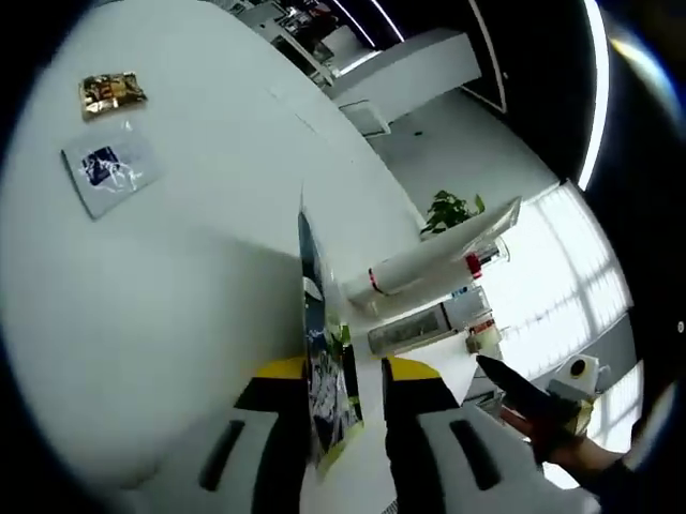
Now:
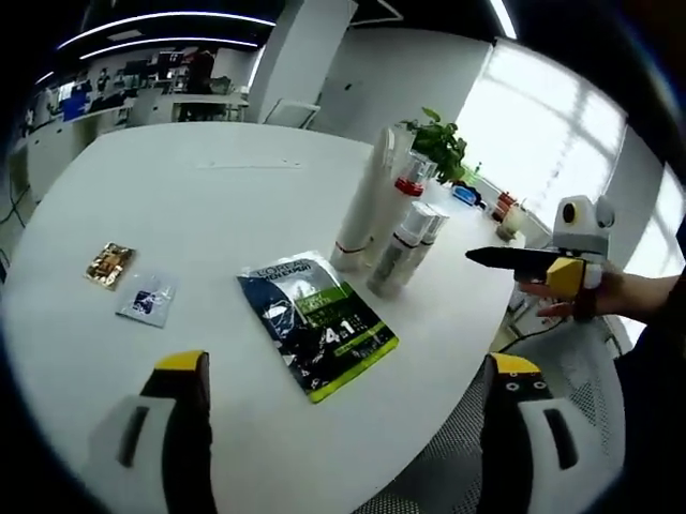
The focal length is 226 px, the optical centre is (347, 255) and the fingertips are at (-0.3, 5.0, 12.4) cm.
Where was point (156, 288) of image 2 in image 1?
[129, 159]
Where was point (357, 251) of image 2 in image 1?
[382, 293]
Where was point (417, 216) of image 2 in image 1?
[475, 302]
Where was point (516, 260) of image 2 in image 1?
[513, 385]
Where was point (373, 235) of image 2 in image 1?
[407, 287]
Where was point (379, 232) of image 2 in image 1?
[414, 290]
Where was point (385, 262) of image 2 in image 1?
[410, 326]
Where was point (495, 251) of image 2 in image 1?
[504, 369]
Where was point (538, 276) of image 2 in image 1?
[520, 410]
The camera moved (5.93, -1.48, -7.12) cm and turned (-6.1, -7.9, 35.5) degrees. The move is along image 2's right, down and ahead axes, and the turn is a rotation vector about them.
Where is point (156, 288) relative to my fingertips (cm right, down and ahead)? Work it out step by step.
Same point in image 1: (129, 159)
Lens distortion: too large to triangulate
Depth ~ 16.9 cm
Right of the camera ~ -19.7 cm
Down from the camera ~ 3.3 cm
From the fingertips = (right, down, depth) - fingertips = (-19.7, 3.3, 16.9) - (-0.3, 5.0, 12.4) = (-19.4, -1.7, 4.5) cm
Is that point where the fingertips would close? no
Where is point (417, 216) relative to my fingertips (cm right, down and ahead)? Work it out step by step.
Same point in image 1: (475, 302)
Lens distortion: too large to triangulate
Depth ~ 22.3 cm
Right of the camera ~ 7.2 cm
Down from the camera ~ -4.0 cm
From the fingertips = (right, down, depth) - fingertips = (7.2, -4.0, 22.3) - (-0.3, 5.0, 12.4) = (7.5, -9.0, 9.9) cm
Is that point where the fingertips would close? no
